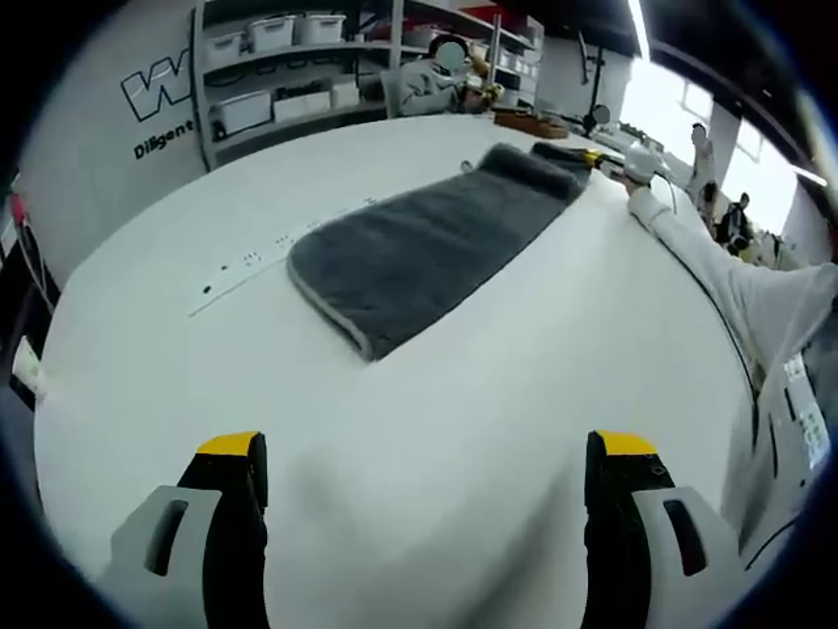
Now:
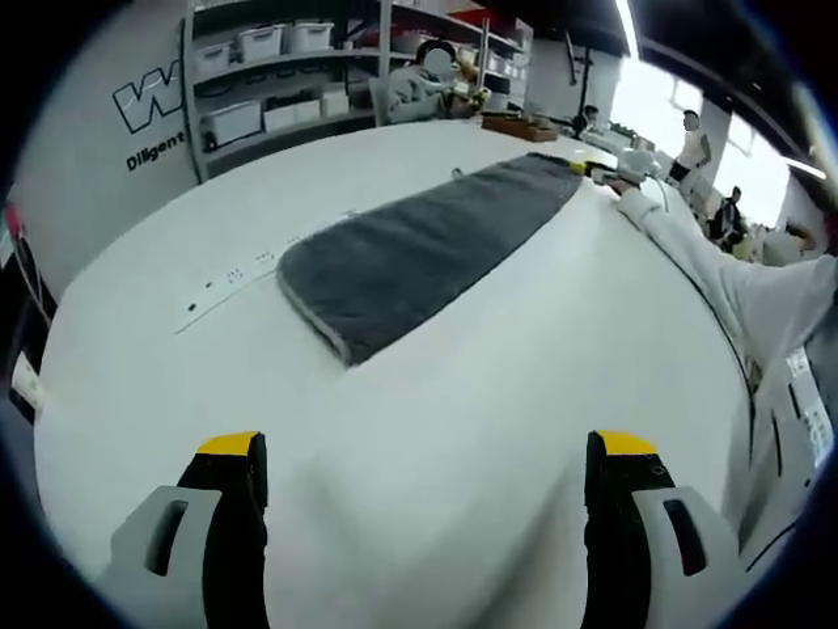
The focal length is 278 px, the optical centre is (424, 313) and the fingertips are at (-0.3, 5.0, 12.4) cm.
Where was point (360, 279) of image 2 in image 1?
[374, 271]
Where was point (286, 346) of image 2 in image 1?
[300, 338]
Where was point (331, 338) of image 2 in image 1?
[351, 332]
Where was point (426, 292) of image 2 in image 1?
[446, 286]
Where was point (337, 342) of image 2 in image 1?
[357, 336]
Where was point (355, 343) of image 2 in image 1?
[377, 338]
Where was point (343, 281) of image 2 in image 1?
[357, 272]
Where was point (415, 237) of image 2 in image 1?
[431, 230]
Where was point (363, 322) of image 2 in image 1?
[377, 314]
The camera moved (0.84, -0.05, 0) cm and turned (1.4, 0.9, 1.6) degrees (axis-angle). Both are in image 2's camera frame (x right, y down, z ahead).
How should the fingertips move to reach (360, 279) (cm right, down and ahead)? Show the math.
In image 1: (374, 271)
Lens distortion: small
With the camera's turn undone = (374, 271) rotated by (-1.4, -0.9, -1.6) degrees = (369, 279)
Disparity in x = 369 - 360 = 9 px, too small to triangulate
Depth ~ 23.6 cm
Right of the camera ~ -5.6 cm
Down from the camera ~ -2.9 cm
From the fingertips = (right, down, depth) - fingertips = (-5.6, -2.9, 23.6) - (-0.3, 5.0, 12.4) = (-5.3, -7.9, 11.2) cm
Between the fingers? no
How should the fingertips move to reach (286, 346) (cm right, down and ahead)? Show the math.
In image 1: (300, 338)
Lens distortion: small
With the camera's turn undone = (300, 338) rotated by (-1.4, -0.9, -1.6) degrees = (295, 349)
Disparity in x = 295 - 286 = 9 px, too small to triangulate
Depth ~ 19.3 cm
Right of the camera ~ -10.6 cm
Down from the camera ~ 2.5 cm
From the fingertips = (right, down, depth) - fingertips = (-10.6, 2.5, 19.3) - (-0.3, 5.0, 12.4) = (-10.3, -2.5, 6.9) cm
Between the fingers? no
